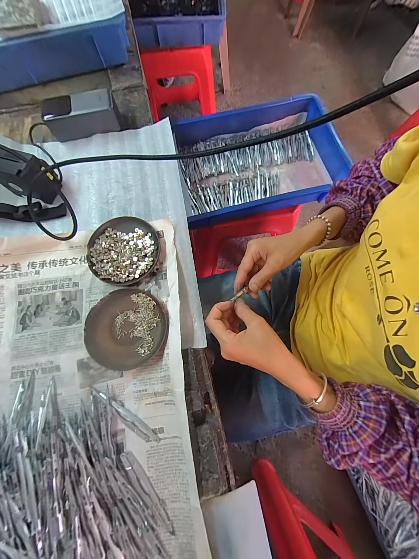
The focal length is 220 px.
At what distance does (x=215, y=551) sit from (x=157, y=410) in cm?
16.9

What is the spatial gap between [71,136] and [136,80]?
0.622 ft

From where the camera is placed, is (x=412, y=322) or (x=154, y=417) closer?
(x=412, y=322)

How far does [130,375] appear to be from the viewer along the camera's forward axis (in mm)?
328

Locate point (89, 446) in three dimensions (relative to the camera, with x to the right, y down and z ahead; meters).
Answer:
(-0.158, 0.219, 0.291)

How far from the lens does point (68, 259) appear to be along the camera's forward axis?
0.37m

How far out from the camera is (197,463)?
0.28 m

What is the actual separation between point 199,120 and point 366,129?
3.846 feet

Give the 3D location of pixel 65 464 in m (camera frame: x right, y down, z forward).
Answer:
(-0.178, 0.228, 0.273)

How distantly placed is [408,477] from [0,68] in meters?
0.89

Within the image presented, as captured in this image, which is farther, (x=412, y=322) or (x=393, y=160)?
(x=393, y=160)

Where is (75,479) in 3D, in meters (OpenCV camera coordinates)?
(-0.164, 0.244, 0.271)

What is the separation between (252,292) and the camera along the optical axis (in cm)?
34.3

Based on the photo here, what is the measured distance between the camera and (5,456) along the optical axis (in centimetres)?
28.4

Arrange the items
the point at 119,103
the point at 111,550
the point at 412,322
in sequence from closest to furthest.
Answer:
1. the point at 412,322
2. the point at 111,550
3. the point at 119,103

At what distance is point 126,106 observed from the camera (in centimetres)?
45.9

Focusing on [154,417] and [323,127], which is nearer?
[154,417]

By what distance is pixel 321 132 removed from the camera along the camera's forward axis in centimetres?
62.3

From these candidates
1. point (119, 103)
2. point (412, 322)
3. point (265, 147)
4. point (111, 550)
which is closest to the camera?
point (412, 322)

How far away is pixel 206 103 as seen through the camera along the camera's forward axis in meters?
0.86

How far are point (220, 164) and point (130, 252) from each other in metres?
0.38

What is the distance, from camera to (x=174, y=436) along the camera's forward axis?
0.30 metres

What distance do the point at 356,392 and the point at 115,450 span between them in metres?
0.33
